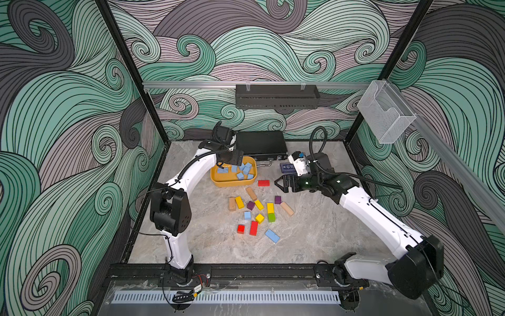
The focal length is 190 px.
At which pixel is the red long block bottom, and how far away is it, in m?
(253, 224), 0.881 m
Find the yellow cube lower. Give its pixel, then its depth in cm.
(259, 218), 88.4 cm
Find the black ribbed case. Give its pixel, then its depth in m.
(249, 142), 1.181 m
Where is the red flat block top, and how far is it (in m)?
(260, 182), 1.039 m
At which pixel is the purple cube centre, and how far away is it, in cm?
(251, 205), 93.1 cm
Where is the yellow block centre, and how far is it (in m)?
(258, 204), 0.942 m
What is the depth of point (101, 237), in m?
0.738
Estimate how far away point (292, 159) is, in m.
0.727
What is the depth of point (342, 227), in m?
0.882
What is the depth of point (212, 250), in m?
0.813
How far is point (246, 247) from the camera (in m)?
0.824
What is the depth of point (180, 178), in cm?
51.7
